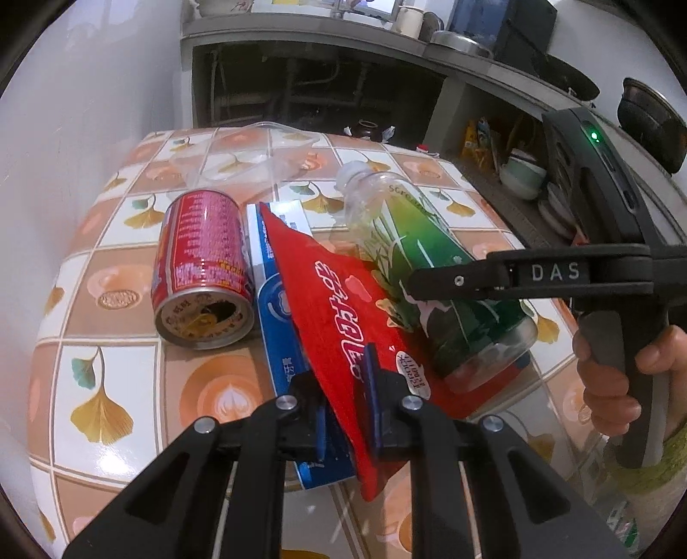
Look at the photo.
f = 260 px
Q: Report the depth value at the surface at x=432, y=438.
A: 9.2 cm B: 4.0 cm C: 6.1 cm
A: C
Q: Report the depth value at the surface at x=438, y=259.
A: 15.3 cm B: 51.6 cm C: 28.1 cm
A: A
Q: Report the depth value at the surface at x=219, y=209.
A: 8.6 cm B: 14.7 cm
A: B
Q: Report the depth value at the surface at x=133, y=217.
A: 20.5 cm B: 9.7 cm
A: A
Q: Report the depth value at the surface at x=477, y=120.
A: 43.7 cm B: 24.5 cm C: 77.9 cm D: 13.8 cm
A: C
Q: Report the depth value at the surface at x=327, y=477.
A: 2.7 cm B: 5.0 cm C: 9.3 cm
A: C
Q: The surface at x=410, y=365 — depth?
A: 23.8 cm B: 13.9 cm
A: B
